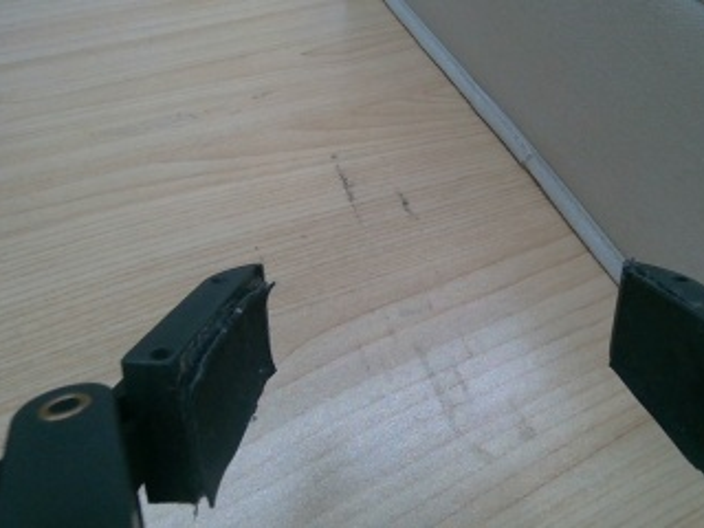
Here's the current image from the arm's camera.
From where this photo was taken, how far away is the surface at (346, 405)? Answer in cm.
Somewhere near 15.7 centimeters.

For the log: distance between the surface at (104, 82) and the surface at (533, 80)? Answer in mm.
roughly 211 millimeters

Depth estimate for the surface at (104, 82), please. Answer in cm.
Depth: 25.4 centimeters.

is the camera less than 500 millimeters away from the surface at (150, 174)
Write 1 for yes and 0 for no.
1

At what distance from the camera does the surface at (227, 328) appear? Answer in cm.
Close to 8.0 centimeters.

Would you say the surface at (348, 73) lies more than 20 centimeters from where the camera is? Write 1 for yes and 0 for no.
1

